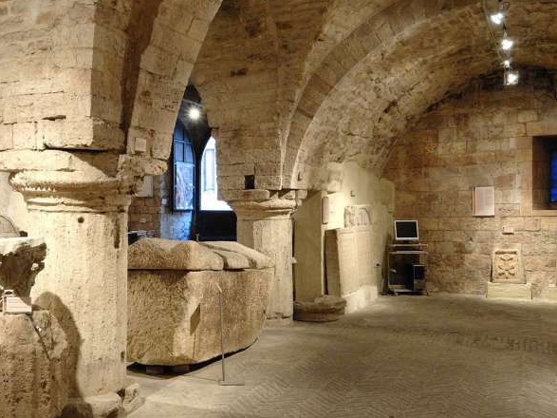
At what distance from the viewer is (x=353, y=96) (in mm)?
9253

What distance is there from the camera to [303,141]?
27.7 feet

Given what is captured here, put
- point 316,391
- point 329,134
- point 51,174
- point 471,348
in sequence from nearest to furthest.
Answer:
point 51,174 < point 316,391 < point 471,348 < point 329,134

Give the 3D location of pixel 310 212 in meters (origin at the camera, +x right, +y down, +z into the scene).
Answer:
(0.47, 0.05, 9.52)

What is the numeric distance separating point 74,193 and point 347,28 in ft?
17.0

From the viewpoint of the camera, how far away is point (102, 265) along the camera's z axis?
4.29 meters

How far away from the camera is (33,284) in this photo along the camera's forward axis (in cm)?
400

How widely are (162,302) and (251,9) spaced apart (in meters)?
4.04

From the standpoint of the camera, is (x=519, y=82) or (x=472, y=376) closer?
(x=472, y=376)

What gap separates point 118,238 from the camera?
14.6ft

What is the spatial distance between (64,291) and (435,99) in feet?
31.0

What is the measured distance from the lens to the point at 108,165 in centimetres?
416

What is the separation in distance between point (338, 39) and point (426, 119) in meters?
4.63

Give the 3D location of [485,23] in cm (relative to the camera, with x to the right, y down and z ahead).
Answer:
(271, -246, 869)

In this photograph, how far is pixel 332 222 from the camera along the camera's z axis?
9.89 metres

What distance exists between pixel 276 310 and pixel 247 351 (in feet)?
6.45

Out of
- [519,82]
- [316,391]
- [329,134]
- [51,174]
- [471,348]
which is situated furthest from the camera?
[519,82]

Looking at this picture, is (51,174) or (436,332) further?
(436,332)

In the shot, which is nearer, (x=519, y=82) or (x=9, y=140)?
(x=9, y=140)

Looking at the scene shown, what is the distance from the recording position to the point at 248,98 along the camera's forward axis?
827 cm

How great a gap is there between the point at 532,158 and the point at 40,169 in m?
10.1

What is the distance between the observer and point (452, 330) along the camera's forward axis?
28.1 feet

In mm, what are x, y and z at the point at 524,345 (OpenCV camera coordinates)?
(2850, 1606, 7615)
